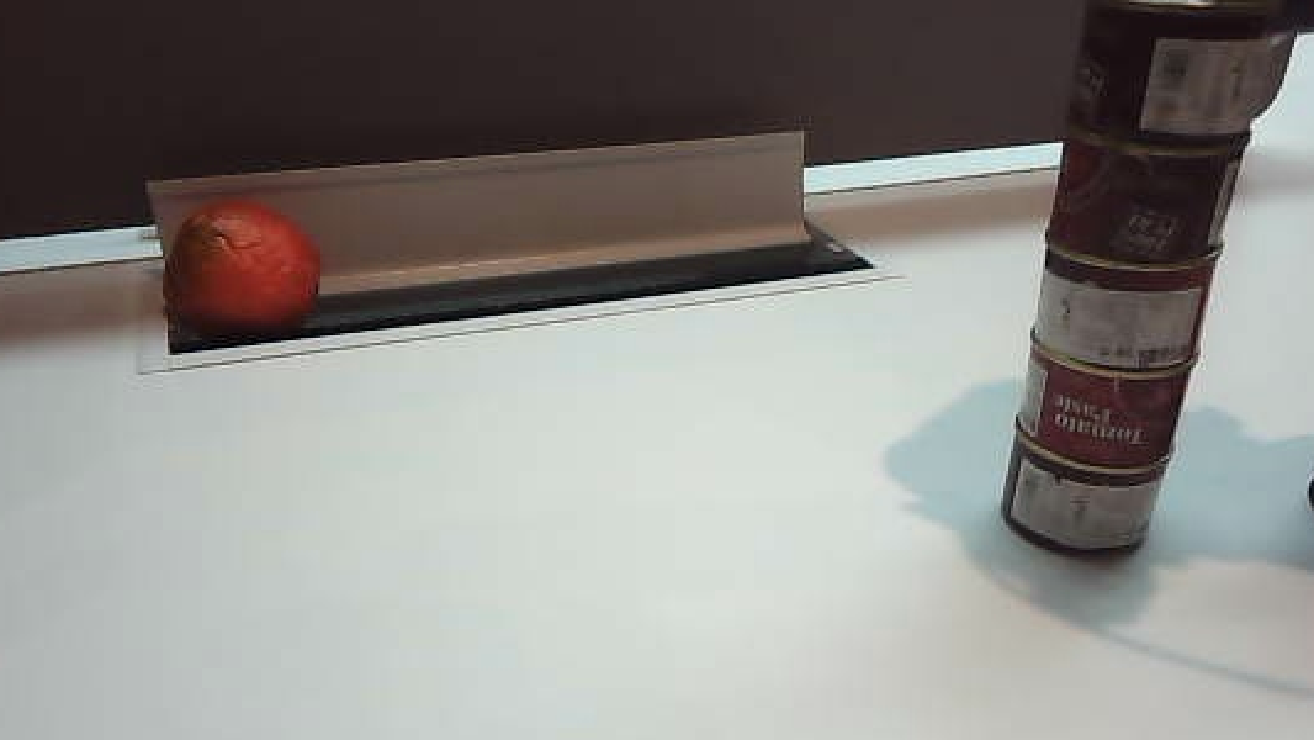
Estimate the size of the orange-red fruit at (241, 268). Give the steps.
Physical size ≈ 6.2 cm
Edges: (241, 201), (241, 331)
Apparent size = 331 - 201 = 130 px
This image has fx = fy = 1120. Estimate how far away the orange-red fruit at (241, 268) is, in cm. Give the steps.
Depth = focal length · physical size / apparent size = 1120 · 6.2 / 130 = 53.4 cm
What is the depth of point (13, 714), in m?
0.318
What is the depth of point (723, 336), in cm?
55.1
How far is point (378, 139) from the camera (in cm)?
62.5
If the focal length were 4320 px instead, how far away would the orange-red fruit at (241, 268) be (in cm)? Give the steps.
Depth = focal length · physical size / apparent size = 4320 · 6.2 / 130 = 206.0 cm
